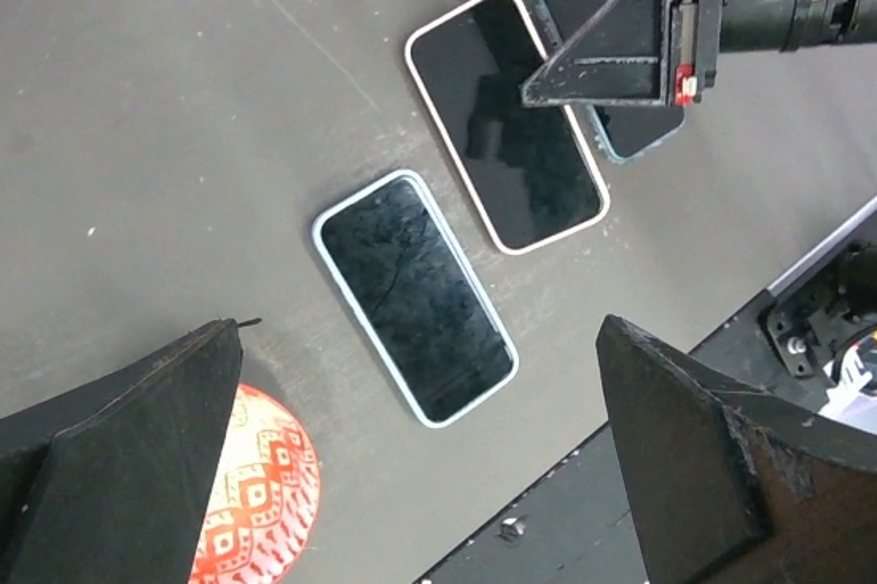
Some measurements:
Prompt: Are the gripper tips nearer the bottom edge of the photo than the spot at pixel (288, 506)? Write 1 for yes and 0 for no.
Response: 0

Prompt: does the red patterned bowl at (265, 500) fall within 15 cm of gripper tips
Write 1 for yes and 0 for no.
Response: 0

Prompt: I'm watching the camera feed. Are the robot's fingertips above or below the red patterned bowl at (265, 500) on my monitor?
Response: above

